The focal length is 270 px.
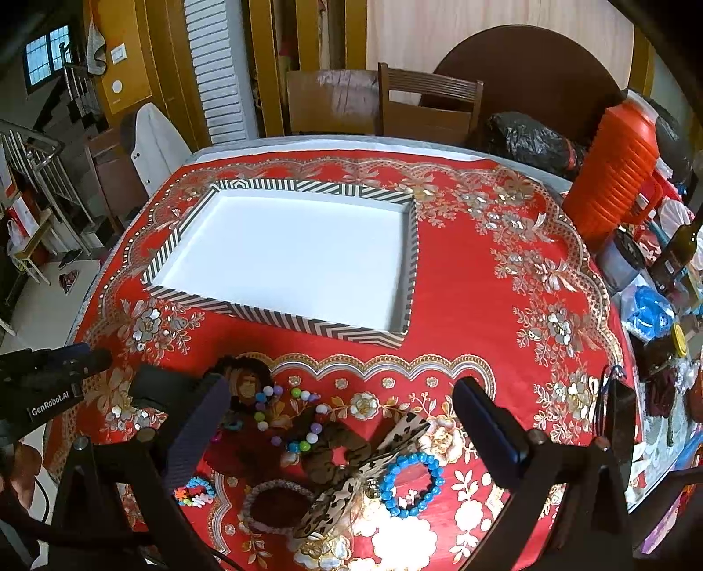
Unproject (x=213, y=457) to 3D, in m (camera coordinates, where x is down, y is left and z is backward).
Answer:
(0.150, 0.120, -0.204)

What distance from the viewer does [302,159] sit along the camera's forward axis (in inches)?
19.86

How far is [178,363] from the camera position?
0.259 metres

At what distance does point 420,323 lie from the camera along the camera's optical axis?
28.8cm

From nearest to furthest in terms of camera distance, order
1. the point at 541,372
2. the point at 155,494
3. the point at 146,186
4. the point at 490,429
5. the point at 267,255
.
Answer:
the point at 155,494 < the point at 490,429 < the point at 541,372 < the point at 267,255 < the point at 146,186

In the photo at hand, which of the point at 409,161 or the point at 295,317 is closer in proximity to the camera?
the point at 295,317

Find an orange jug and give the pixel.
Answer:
[615,176]

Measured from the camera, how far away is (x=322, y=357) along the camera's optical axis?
0.268m

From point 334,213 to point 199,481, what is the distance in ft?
1.244

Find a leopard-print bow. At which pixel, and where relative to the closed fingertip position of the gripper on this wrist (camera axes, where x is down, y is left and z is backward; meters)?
(352, 479), offset (0.109, -0.009, -0.054)

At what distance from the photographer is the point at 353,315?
0.291 meters

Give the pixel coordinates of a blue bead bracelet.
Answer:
(413,486)

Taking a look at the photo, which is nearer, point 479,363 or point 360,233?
point 479,363

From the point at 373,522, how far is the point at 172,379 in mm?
233

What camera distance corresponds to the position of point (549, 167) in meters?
0.607

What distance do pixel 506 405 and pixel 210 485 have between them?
306mm

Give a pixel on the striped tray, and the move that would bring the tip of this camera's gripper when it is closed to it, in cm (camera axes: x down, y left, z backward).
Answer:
[281,319], offset (-1.8, 5.9, -13.5)

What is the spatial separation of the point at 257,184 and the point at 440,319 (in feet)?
1.130

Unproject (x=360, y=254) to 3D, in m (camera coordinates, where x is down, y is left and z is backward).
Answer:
(-0.059, -0.027, -0.341)

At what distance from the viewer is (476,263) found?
338 mm

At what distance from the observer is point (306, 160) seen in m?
0.500
